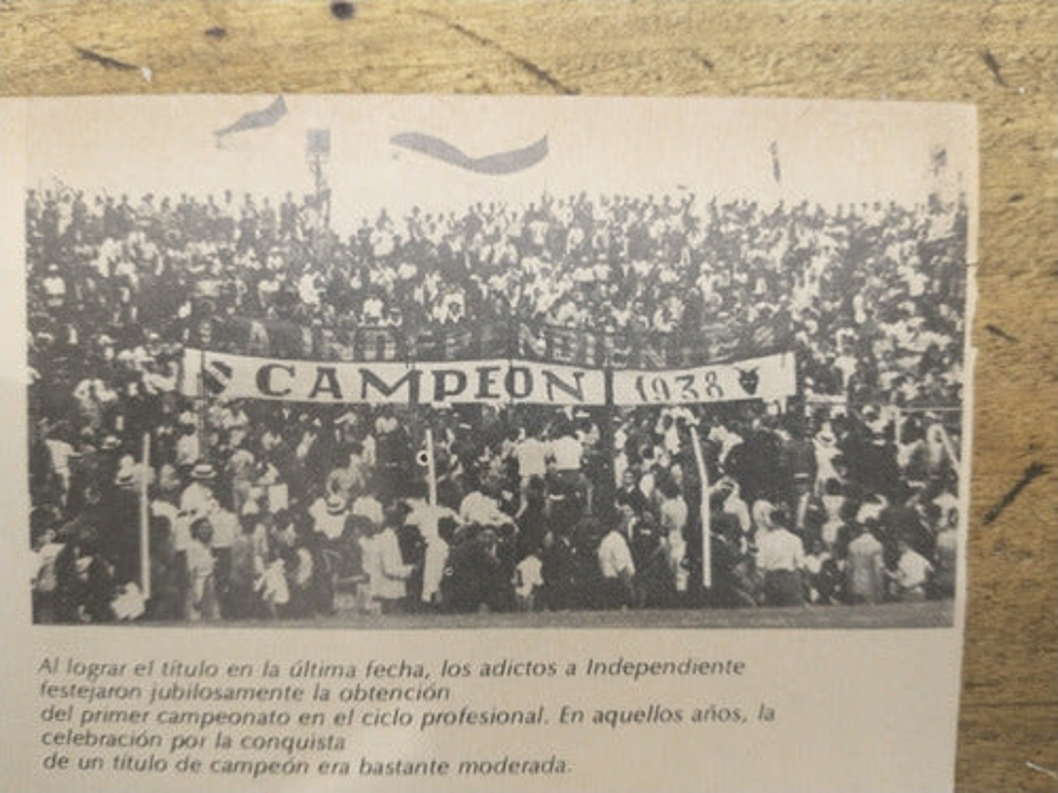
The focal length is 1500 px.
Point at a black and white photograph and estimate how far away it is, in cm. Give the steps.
Pixel: (496, 358)
Endpoints: (30, 358), (970, 358)
Size in the image = 970 - 30 = 940 px
Physical size: about 12.5 cm
Distance from the camera = focal length * physical size / size in the image = 1500 * 12.5 / 940 = 19.9 cm
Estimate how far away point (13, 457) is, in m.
0.199
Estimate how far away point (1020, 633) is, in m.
0.202
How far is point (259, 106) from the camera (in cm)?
19.8
